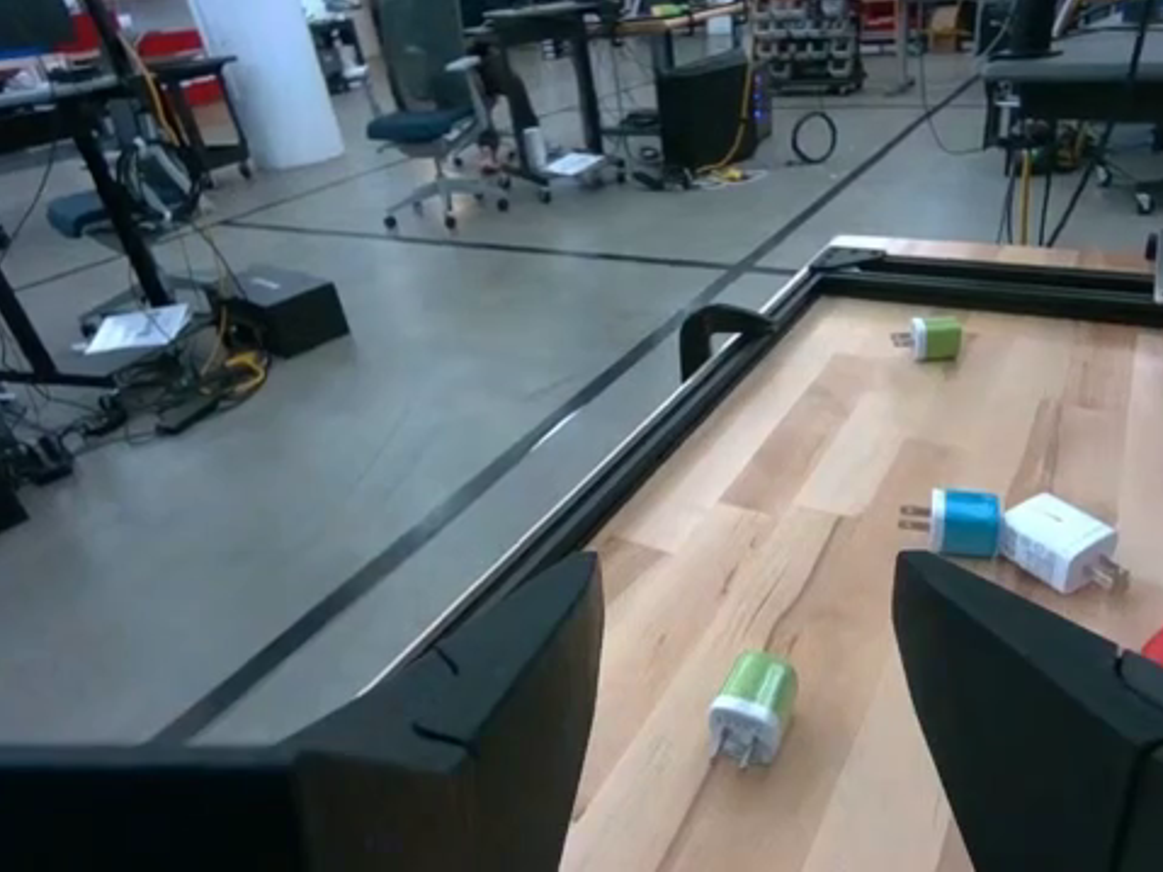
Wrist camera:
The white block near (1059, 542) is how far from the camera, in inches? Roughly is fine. Approximately 15 inches.
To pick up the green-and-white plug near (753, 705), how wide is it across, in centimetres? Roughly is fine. Somewhere near 3 centimetres.
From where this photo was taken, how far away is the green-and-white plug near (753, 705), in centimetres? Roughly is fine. It's roughly 32 centimetres from the lens.
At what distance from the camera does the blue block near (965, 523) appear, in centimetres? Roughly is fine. Depth: 41 centimetres.
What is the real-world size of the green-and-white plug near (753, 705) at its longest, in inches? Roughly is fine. That's around 2 inches.
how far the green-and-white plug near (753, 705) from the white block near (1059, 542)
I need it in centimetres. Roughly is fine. About 18 centimetres, straight-line.
